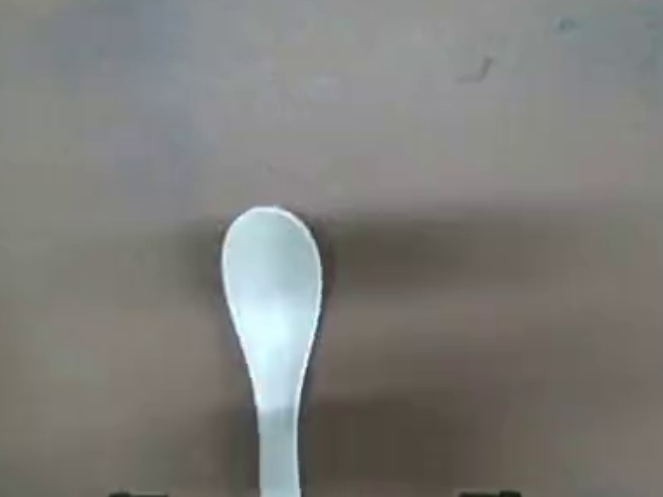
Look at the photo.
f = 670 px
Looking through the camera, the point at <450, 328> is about 256 millimetres away.
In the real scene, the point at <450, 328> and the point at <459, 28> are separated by 110 millimetres, point to point.
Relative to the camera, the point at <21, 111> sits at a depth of 252 millimetres.
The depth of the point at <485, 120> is 246 millimetres.
